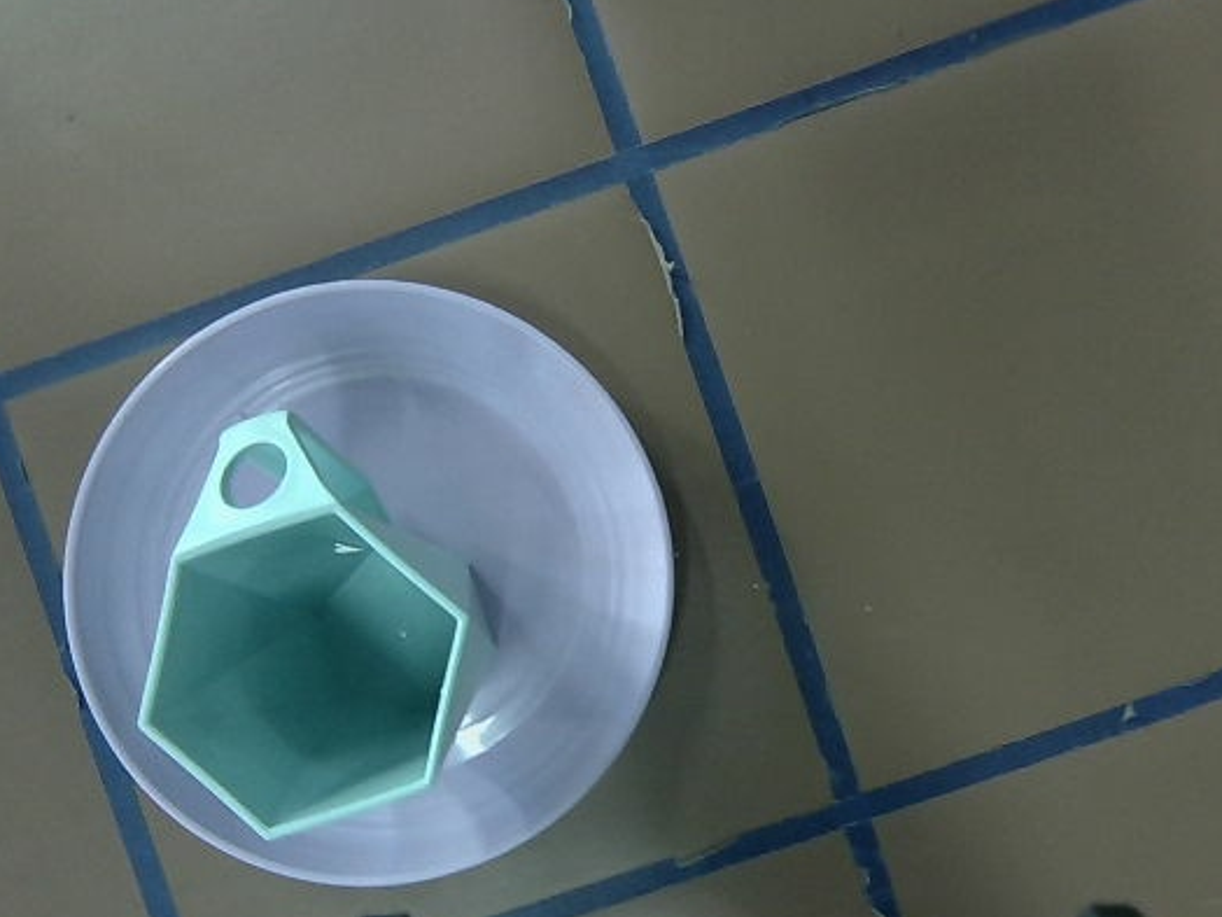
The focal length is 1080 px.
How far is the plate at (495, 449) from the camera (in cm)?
35.5
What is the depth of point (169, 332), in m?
0.378
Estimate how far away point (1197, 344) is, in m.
0.373
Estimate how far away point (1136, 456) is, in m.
0.374
